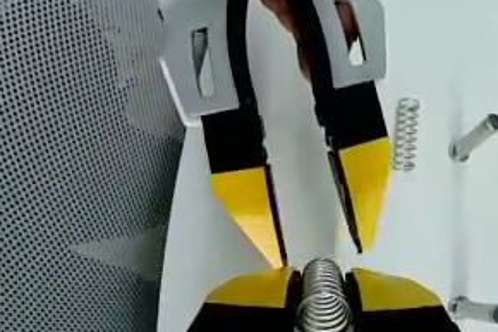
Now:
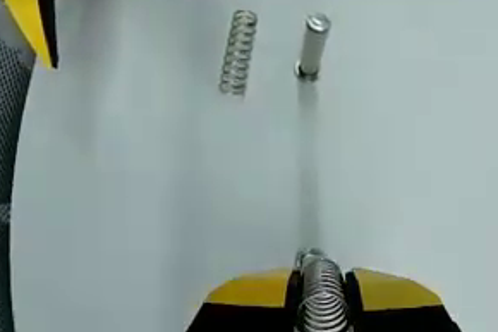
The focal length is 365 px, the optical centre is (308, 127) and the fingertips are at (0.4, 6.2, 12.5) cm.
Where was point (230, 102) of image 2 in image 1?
[402, 178]
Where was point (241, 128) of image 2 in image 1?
[412, 200]
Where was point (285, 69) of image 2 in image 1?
[443, 151]
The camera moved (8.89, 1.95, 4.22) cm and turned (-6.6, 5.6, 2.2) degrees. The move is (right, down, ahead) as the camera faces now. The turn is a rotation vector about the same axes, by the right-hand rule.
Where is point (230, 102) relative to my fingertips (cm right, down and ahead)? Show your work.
Match in image 1: (402, 178)
Lens distortion: small
Without the rotation = (402, 178) rotated by (6.6, -5.6, -2.2) degrees = (365, 132)
Disparity in x = 365 - 230 = 135 px
Pixels from centre = 365 - 308 = 57 px
Depth = (focal length * move right - pixels from centre * move ahead) / disparity = (365 * 8.89 - 57 * 4.22) / 135 = (3244.85 - 240.54) / 135 = 3004.31 / 135 = 22.3 cm
Right of the camera = (x - centre x) * depth / focal length = (230 - 308) * 22.3 / 365 = -4.8 cm
Down from the camera = (y - centre y) * depth / focal length = (102 - 127) * 22.3 / 365 = -1.5 cm
Offset = (right, down, depth) - fingertips = (-4.8, -1.5, 22.3) - (0.4, 6.2, 12.5) = (-5.2, -7.7, 9.8) cm
Between the fingers? no
